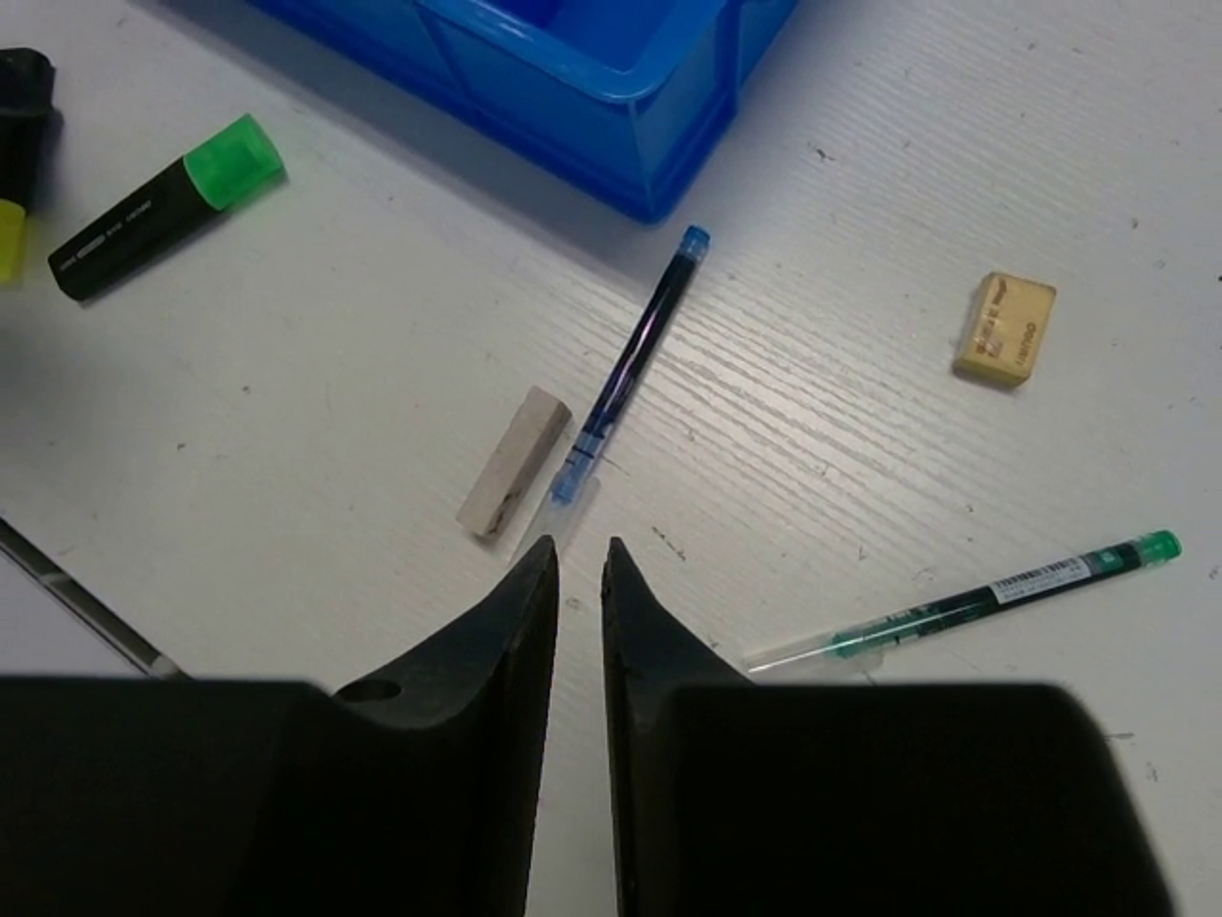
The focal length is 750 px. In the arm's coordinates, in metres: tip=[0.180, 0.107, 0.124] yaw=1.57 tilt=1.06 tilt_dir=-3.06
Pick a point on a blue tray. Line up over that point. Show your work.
Blue tray: at (608, 90)
Going straight down, the gripper lands at: (645, 572)
Gap right in the image ≈ 0.000 m
Gap up in the image ≈ 0.124 m
Image right, in the arm's axes = (cos(yaw), sin(yaw)) = (cos(1.57), sin(1.57)) = (0.001, 1.000)
Image up, in the arm's axes = (-sin(yaw), cos(yaw)) = (-1.000, 0.001)
Move = gap right · image right + gap up · image up = 0.000 · (0.001, 1.000) + 0.124 · (-1.000, 0.001) = (-0.124, 0.000) m
Goal = tip + move = (0.180, 0.107) + (-0.124, 0.000) = (0.056, 0.107) m
Length of the move = √((-0.124)² + 0.000²) = 0.124 m
Lined up to begin with (within 0.02 m)? 0.124 ≥ 0.02, so no
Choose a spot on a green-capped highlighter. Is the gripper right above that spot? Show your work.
Green-capped highlighter: at (235, 163)
Going straight down, the gripper lands at: (645, 572)
Gap right in the image ≈ -0.162 m
Gap up in the image ≈ 0.160 m
Image right, in the arm's axes = (cos(yaw), sin(yaw)) = (cos(1.57), sin(1.57)) = (0.001, 1.000)
Image up, in the arm's axes = (-sin(yaw), cos(yaw)) = (-1.000, 0.001)
Move = gap right · image right + gap up · image up = -0.162 · (0.001, 1.000) + 0.160 · (-1.000, 0.001) = (-0.160, -0.162) m
Goal = tip + move = (0.180, 0.107) + (-0.160, -0.162) = (0.020, -0.055) m
Length of the move = √((-0.160)² + (-0.162)²) = 0.228 m
Lined up (within 0.02 m)? 0.228 ≥ 0.02, so no
